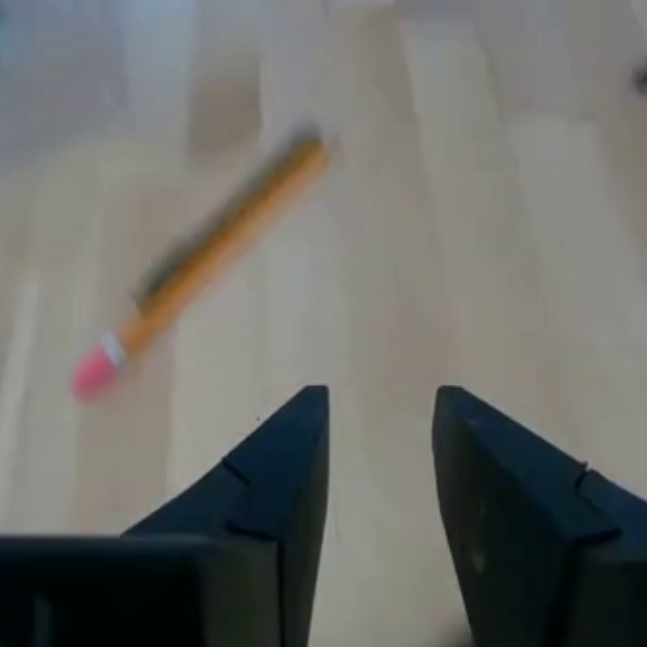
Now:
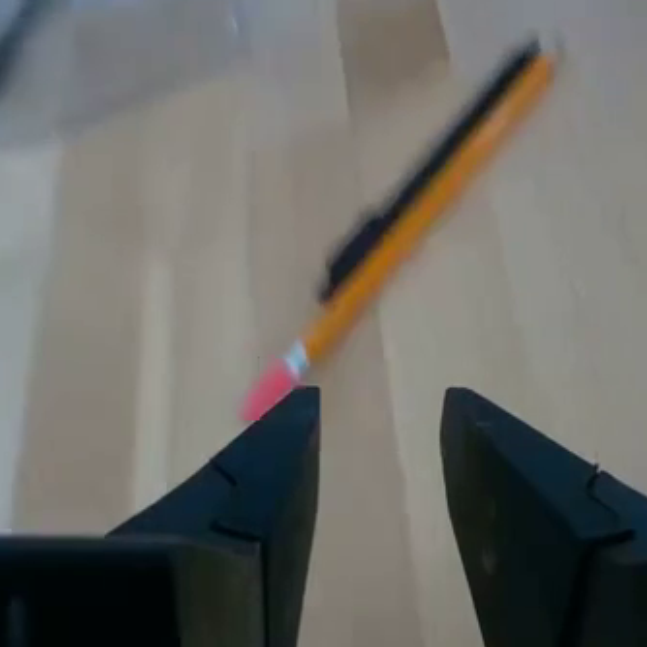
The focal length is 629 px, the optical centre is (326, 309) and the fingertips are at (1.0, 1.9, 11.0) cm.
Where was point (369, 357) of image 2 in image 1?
[166, 353]
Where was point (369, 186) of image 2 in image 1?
[186, 226]
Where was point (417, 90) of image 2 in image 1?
[235, 153]
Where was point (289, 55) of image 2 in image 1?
[149, 123]
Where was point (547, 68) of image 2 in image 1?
[324, 157]
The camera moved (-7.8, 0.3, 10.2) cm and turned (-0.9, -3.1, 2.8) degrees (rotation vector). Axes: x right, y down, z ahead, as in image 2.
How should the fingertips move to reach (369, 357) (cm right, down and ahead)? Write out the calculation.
Same point in image 1: (166, 353)
Lens distortion: small
With the camera's turn undone = (166, 353) rotated by (0.9, 3.1, -2.8) degrees = (204, 349)
Shift in x = 204 - 369 = -165 px
Pixels from centre = 204 - 326 = -122 px
Depth = (focal length * move right - pixels from centre * move ahead) / shift = (629 * (-7.8) - (-122) * 10.2) / (-165) = (-4906.2 - (-1244.4)) / (-165) = -3661.8 / (-165) = 22.2 cm
Right of the camera = (x - centre x) * depth / focal length = (369 - 326) * 22.2 / 629 = 1.5 cm
Down from the camera = (y - centre y) * depth / focal length = (357 - 309) * 22.2 / 629 = 1.7 cm
From the fingertips = (right, down, depth) - fingertips = (1.5, 1.7, 22.2) - (1.0, 1.9, 11.0) = (0.5, -0.2, 11.2) cm
Between the fingers? no
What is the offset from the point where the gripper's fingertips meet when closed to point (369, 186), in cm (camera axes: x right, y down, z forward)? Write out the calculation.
Same point in image 1: (186, 226)
Lens distortion: small
With the camera's turn undone = (186, 226) rotated by (0.9, 3.1, -2.8) degrees = (217, 223)
Shift in x = 217 - 369 = -152 px
Pixels from centre = 217 - 326 = -109 px
Depth = (focal length * move right - pixels from centre * move ahead) / shift = (629 * (-7.8) - (-109) * 10.2) / (-152) = (-4906.2 - (-1111.8)) / (-152) = -3794.4 / (-152) = 25.0 cm
Right of the camera = (x - centre x) * depth / focal length = (369 - 326) * 25.0 / 629 = 1.7 cm
Down from the camera = (y - centre y) * depth / focal length = (186 - 309) * 25.0 / 629 = -4.9 cm
From the fingertips = (right, down, depth) - fingertips = (1.7, -4.9, 25.0) - (1.0, 1.9, 11.0) = (0.7, -6.8, 14.0) cm
Between the fingers? no
